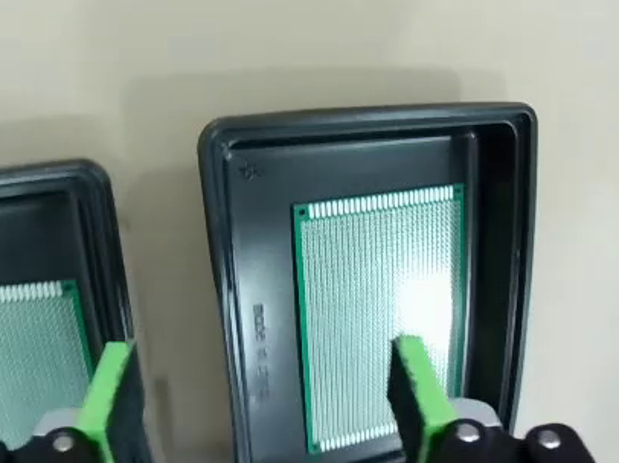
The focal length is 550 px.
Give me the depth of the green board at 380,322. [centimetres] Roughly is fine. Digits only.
25
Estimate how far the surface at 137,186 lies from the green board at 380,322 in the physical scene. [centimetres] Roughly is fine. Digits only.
12
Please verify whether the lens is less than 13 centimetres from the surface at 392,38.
no
